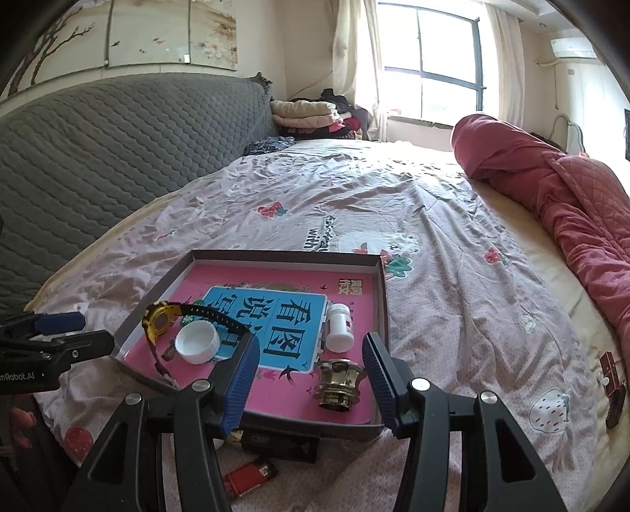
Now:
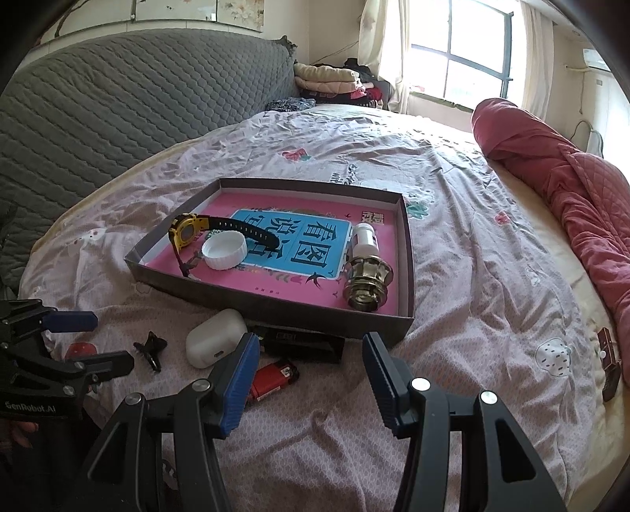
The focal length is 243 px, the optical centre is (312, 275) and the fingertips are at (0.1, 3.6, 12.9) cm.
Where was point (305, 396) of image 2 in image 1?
[284, 490]
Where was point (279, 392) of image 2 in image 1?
[260, 488]
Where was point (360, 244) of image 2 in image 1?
[333, 334]
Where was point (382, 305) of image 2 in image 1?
[355, 404]
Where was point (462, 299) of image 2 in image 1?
[446, 378]
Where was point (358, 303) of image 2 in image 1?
[329, 408]
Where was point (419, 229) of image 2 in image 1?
[401, 292]
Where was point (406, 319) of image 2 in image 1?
[377, 427]
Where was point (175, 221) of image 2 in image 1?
[147, 312]
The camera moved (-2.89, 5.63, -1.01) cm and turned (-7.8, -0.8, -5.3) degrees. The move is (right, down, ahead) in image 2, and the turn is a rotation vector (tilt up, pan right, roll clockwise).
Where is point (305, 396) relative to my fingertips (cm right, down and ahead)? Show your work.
Match in image 1: (284, 490)
Lens distortion: too large to triangulate
Estimated depth ≈ 16.2 cm
Right of the camera ≈ -0.5 cm
Down from the camera ≈ 8.8 cm
From the fingertips = (right, down, depth) − fingertips = (-0.5, 8.8, 16.2) − (0.1, 3.6, 12.9) = (-0.6, 5.2, 3.3) cm
Would the fingertips close on that exact spot? no
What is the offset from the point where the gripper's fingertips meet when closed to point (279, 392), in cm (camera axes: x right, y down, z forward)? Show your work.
Match in image 1: (260, 488)
Lens distortion: too large to triangulate
Estimated depth ≈ 16.3 cm
Right of the camera ≈ -2.5 cm
Down from the camera ≈ 8.6 cm
From the fingertips = (right, down, depth) − fingertips = (-2.5, 8.6, 16.3) − (0.1, 3.6, 12.9) = (-2.6, 5.0, 3.4) cm
Would the fingertips close on that exact spot? no
